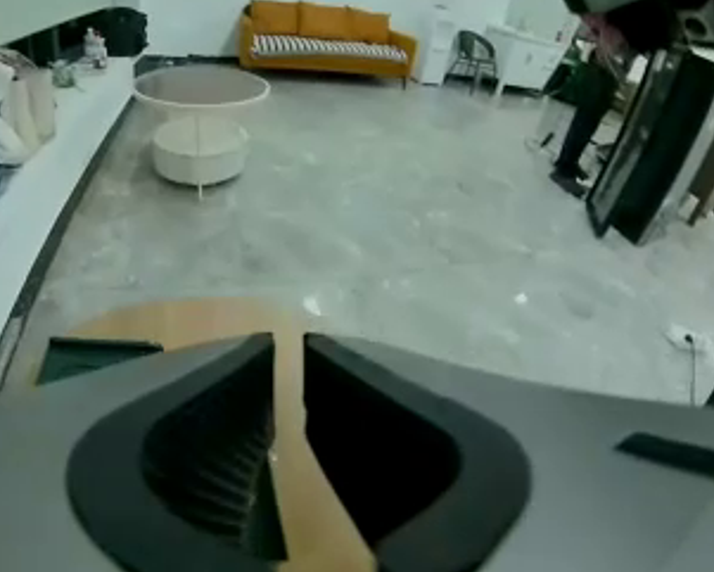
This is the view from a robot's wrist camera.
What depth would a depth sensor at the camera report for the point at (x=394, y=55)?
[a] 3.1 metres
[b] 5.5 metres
a
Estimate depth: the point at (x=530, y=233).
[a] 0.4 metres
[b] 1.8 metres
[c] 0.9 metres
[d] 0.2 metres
b
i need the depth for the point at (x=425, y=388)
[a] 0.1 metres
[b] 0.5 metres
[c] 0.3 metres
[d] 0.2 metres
a
